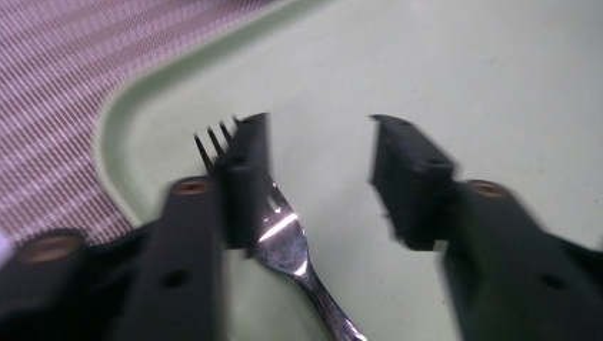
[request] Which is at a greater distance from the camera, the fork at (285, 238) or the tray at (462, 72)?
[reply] the tray
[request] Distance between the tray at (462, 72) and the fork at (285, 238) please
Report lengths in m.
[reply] 0.145 m
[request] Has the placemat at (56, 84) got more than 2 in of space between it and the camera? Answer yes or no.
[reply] yes
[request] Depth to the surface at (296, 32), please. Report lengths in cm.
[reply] 15.7 cm
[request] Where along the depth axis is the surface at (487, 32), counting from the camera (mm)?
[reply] 199 mm
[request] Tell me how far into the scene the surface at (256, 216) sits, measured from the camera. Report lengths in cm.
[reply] 8.6 cm
